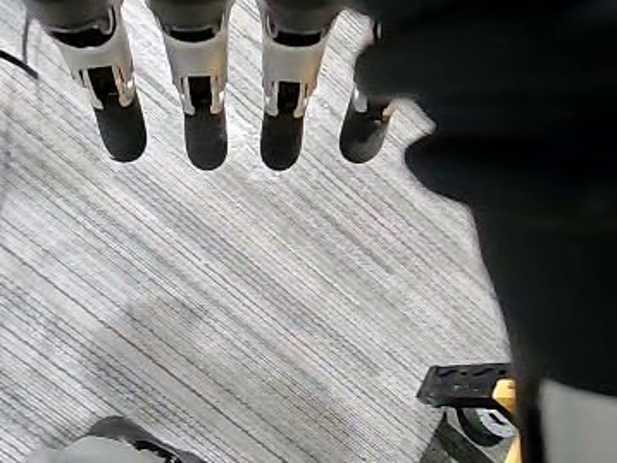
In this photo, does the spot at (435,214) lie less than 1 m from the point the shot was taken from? Yes
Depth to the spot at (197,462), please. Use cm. ~51.4 cm
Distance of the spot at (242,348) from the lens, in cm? ~57.4 cm
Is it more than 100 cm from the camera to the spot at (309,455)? No
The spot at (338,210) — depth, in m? ~0.686 m
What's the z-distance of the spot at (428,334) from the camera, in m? ~0.695 m
